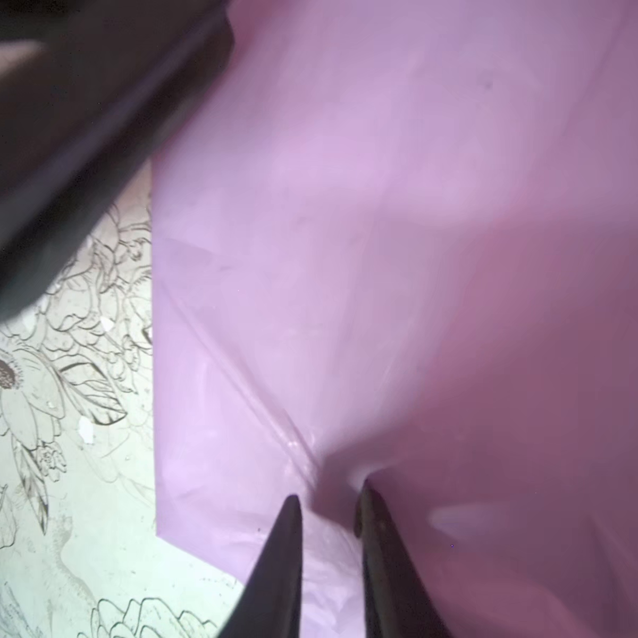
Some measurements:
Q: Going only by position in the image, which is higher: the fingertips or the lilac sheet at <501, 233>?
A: In the image, the lilac sheet at <501, 233> appears higher than the fingertips.
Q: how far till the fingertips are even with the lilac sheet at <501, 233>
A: The lilac sheet at <501, 233> is 0.6 inches ahead.
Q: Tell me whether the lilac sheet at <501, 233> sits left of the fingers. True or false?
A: False
